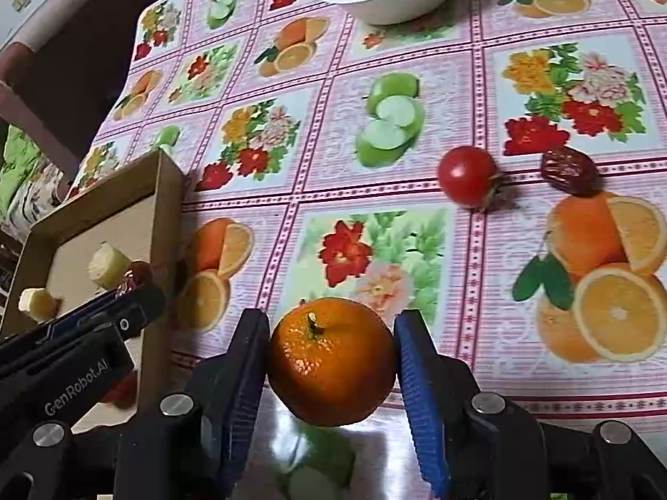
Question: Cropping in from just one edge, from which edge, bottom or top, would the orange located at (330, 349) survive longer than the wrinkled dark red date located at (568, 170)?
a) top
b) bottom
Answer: a

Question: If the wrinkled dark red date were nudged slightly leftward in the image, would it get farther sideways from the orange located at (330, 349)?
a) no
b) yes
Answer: a

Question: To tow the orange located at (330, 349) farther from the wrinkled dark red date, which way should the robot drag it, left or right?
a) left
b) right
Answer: a

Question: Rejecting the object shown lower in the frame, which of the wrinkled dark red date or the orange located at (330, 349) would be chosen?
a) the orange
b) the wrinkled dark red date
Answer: b

